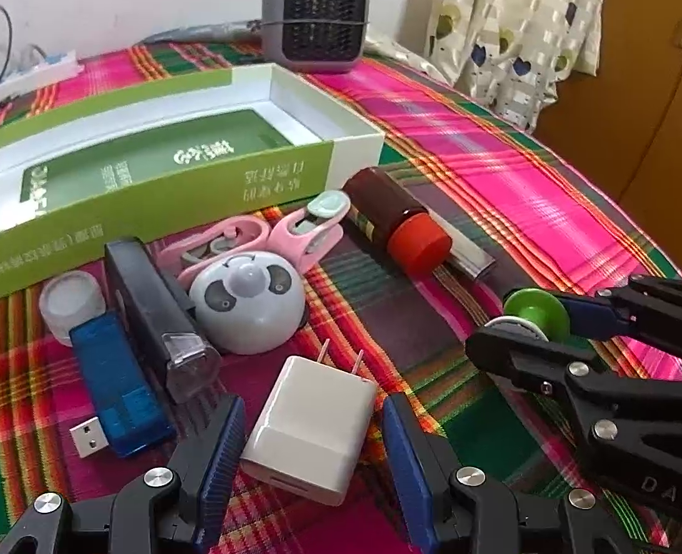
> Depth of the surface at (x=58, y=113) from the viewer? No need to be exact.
About 20 cm
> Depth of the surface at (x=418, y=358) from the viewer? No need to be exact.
About 15 cm
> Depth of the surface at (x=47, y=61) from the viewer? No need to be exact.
About 33 cm
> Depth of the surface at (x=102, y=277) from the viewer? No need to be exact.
About 15 cm
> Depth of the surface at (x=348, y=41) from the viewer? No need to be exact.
About 37 cm
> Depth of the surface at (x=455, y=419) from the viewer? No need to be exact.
About 14 cm
